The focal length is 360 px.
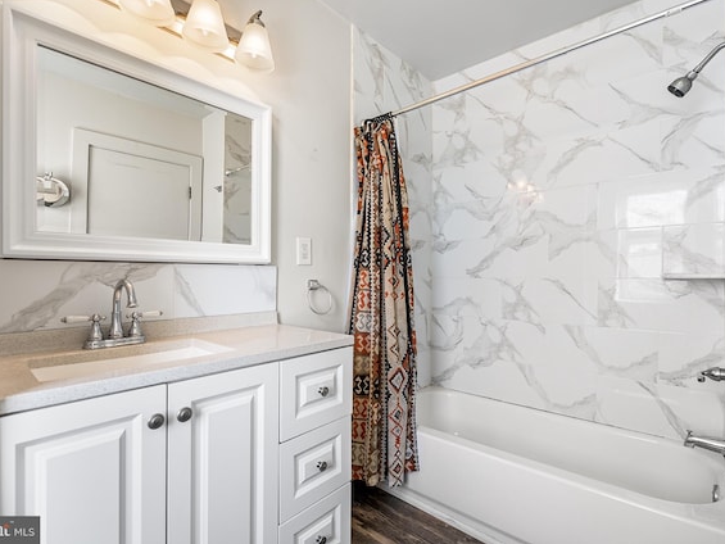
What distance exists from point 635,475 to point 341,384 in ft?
4.94

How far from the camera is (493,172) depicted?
7.31 feet

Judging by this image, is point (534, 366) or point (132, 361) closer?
point (132, 361)

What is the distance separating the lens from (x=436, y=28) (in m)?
2.01

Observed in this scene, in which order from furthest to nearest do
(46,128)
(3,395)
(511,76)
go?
(511,76) → (46,128) → (3,395)

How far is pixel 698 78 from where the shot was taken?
1614 millimetres

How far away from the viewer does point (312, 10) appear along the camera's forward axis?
1787mm

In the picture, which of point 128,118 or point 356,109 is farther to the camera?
point 356,109

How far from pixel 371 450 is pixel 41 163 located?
1.69 meters

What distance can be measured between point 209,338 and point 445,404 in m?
1.63

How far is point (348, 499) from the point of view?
1.29m

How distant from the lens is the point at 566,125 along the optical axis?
1.97 m

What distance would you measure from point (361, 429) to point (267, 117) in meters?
1.50

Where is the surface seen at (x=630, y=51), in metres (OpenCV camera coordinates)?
(1.33, -1.09, 1.80)

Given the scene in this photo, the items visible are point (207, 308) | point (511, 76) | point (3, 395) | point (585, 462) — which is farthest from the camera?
point (511, 76)

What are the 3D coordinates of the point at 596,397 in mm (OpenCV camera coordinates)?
(1205, 646, 1869)

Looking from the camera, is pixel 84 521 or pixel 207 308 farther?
pixel 207 308

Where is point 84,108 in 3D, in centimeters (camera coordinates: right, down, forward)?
(-88, -52, 113)

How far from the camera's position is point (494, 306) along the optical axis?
7.26ft

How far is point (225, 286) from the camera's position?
1.44 meters

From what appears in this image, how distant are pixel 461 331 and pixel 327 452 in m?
1.39

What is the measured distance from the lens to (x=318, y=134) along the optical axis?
1.82 metres

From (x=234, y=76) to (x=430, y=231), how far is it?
1.51m
